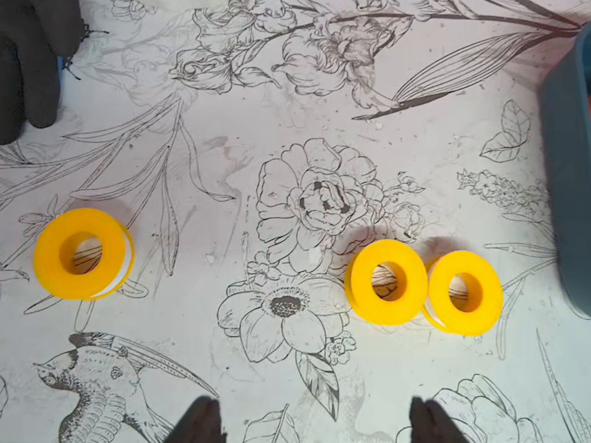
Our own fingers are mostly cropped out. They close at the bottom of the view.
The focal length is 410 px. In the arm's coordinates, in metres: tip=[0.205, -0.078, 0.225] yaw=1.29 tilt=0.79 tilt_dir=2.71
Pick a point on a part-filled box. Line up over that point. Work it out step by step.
Part-filled box: at (570, 158)
Going straight down, the gripper lands at: (275, 357)
Gap right in the picture ≈ 0.231 m
Gap up in the picture ≈ 0.141 m
Picture right, in the arm's axes = (cos(yaw), sin(yaw)) = (cos(1.29), sin(1.29)) = (0.277, 0.961)
Picture up, in the arm's axes = (-sin(yaw), cos(yaw)) = (-0.961, 0.277)
Move = gap right × picture right + gap up × picture up = 0.231 × (0.277, 0.961) + 0.141 × (-0.961, 0.277) = (-0.072, 0.261) m
Goal = tip + move = (0.205, -0.078) + (-0.072, 0.261) = (0.133, 0.183) m
Distance to move = √((-0.072)² + 0.261²) = 0.271 m
Already lined up (within 0.02 m)? 0.271 ≥ 0.02, so no
